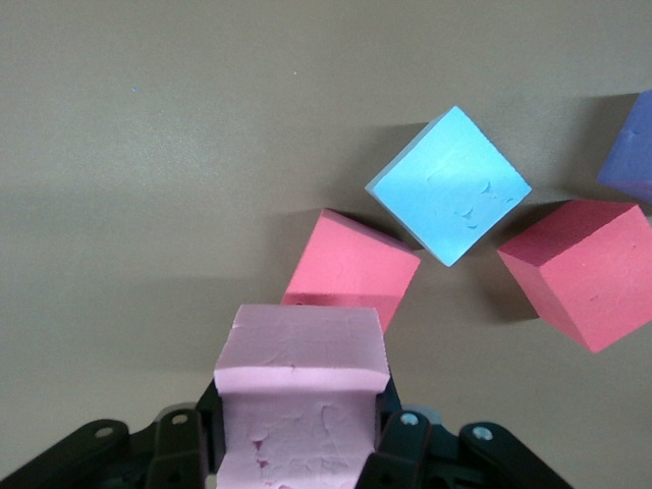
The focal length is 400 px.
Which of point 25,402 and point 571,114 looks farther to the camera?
point 25,402

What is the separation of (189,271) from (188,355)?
63 millimetres

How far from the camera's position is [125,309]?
0.934 feet

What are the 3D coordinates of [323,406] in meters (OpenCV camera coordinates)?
(-0.002, 0.052, 0.129)

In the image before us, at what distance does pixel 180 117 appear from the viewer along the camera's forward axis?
0.261m

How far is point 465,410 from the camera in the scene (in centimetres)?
29.2

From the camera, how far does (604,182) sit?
257 mm

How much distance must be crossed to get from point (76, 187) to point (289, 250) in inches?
6.03

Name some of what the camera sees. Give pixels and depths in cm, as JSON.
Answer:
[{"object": "pink block", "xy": [306, 351], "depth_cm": 13.6}, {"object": "light blue block", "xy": [450, 185], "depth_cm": 20.7}, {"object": "purple block", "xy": [631, 154], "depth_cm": 23.8}, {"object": "coral-red block", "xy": [349, 270], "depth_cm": 21.5}, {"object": "red block", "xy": [580, 270], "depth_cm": 21.3}]

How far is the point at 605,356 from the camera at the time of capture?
28.2 centimetres

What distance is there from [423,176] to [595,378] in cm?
21.2

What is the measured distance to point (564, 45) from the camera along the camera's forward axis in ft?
0.812

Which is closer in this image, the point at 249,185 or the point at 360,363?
the point at 360,363

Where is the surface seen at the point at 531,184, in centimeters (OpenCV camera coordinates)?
(13.6, -4.3, 26.3)

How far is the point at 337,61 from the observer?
25.3 cm

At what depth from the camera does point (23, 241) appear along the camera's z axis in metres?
0.278

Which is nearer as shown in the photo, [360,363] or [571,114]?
[360,363]

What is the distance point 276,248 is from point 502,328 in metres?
0.170
